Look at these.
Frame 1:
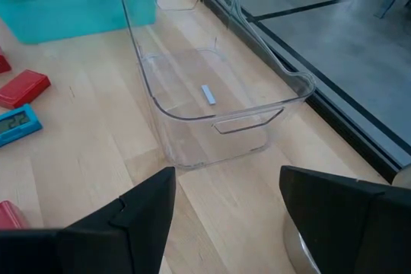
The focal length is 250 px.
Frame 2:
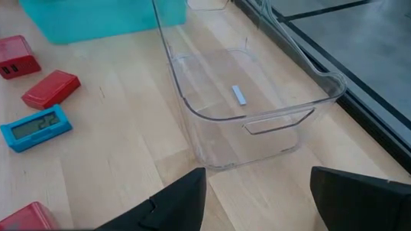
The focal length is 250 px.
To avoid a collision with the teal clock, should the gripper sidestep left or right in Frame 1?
right
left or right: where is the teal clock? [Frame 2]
left
